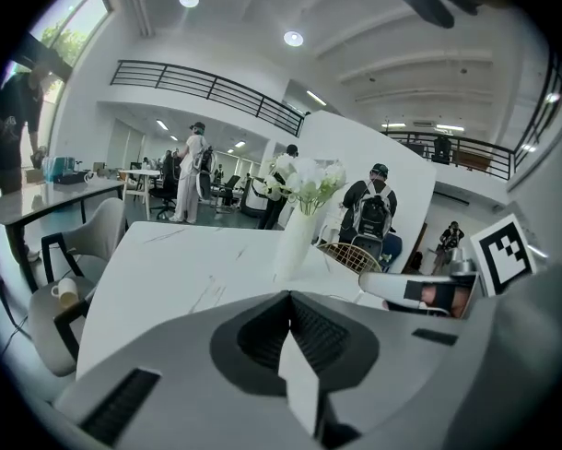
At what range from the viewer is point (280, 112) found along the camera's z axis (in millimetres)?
3674

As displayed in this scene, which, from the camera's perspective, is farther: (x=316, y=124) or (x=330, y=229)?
(x=316, y=124)

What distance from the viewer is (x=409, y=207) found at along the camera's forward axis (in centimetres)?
166.1

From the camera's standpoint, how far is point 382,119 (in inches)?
185.26

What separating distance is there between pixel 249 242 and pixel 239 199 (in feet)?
12.717

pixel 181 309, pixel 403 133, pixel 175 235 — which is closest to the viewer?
pixel 181 309

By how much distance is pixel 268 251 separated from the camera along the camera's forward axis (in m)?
0.498

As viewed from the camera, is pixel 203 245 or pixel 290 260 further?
pixel 203 245

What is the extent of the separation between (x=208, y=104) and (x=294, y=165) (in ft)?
13.701

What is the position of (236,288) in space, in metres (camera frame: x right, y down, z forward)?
(-0.097, 0.136, 0.280)

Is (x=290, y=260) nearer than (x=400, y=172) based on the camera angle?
Yes

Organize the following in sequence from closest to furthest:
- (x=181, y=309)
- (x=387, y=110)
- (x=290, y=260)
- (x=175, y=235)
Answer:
(x=181, y=309) → (x=290, y=260) → (x=175, y=235) → (x=387, y=110)

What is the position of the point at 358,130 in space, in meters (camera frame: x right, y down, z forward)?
(1.612, -1.976, 2.327)

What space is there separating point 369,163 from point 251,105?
3.539 meters

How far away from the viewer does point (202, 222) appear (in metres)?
2.423

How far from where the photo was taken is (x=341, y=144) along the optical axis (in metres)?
2.702

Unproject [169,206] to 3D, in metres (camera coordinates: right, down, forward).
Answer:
(-2.035, -0.336, 2.143)

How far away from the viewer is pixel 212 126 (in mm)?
3370

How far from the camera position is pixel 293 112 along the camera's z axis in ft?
12.180

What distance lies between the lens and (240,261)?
1.245ft

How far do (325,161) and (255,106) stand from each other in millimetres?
2698

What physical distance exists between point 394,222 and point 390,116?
627.0 cm

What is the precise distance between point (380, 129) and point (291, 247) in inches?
344.72
